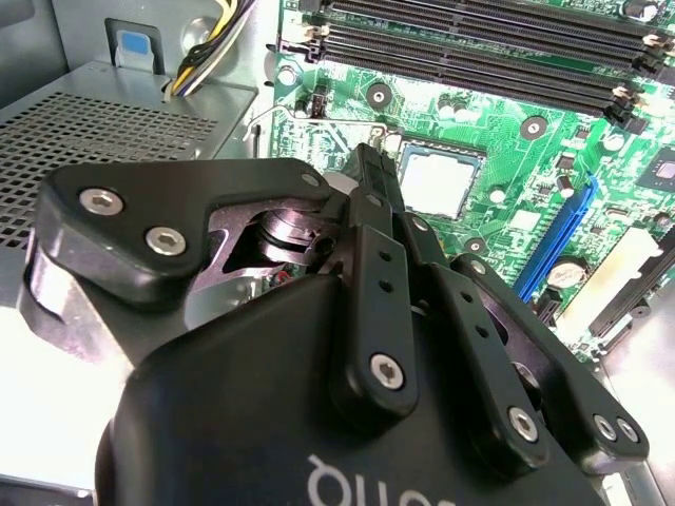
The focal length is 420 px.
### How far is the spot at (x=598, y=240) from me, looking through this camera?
About 23.6 cm

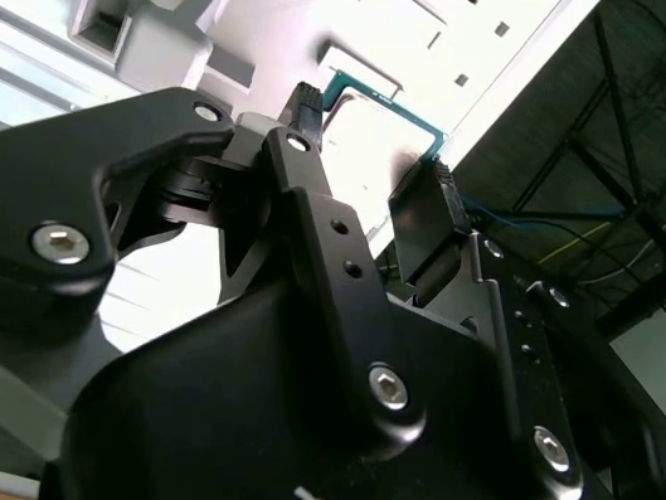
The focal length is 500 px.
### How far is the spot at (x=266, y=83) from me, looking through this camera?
About 33.2 cm

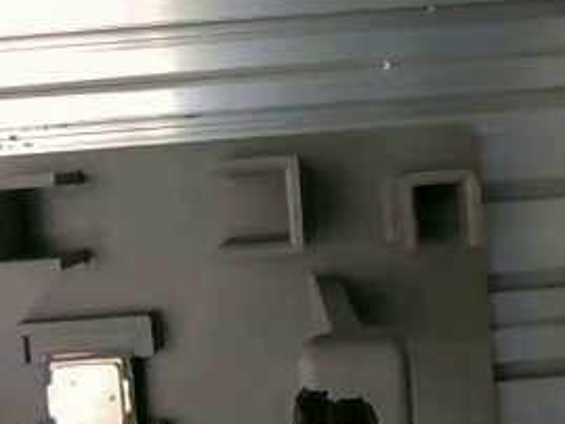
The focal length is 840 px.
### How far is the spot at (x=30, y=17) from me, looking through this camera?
About 36.2 cm

